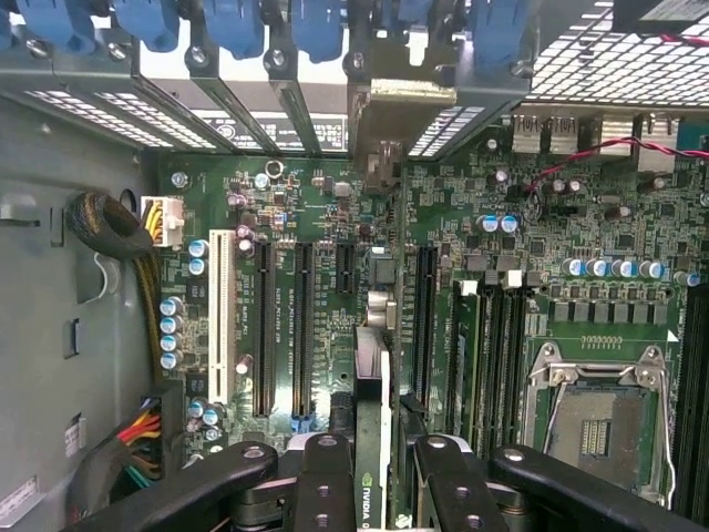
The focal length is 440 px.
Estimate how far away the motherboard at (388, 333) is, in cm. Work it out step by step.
Real size ~ 27.2 cm
Edges: (161, 344), (684, 320)
Size in pixels = sqrt((684 - 161)**2 + (344 - 320)**2) = 524 px
Depth = focal length * real size / size in pixels = 440 * 27.2 / 524 = 22.8 cm
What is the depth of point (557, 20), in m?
0.11
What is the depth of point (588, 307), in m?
0.23
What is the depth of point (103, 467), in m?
0.17
